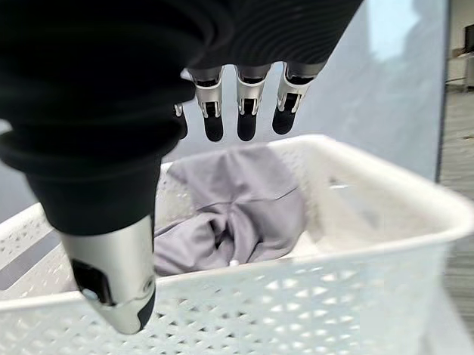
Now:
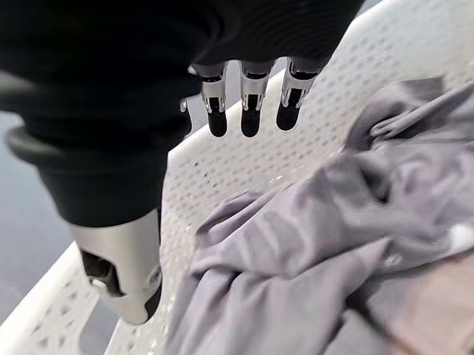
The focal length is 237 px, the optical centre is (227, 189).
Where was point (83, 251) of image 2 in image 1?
on the gripper
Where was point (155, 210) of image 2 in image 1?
on the gripper
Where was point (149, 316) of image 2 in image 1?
on the gripper
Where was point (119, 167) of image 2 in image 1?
on the gripper
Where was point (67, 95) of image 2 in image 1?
on the gripper
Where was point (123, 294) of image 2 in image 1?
on the gripper
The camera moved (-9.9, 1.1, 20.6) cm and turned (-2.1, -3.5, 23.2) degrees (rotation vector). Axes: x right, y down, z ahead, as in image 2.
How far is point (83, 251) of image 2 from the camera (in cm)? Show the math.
In image 1: it moves with the camera, so can't triangulate
Depth by eye: about 6.7 cm
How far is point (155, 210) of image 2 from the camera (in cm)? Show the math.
In image 1: it moves with the camera, so can't triangulate
Depth by eye: about 6.7 cm
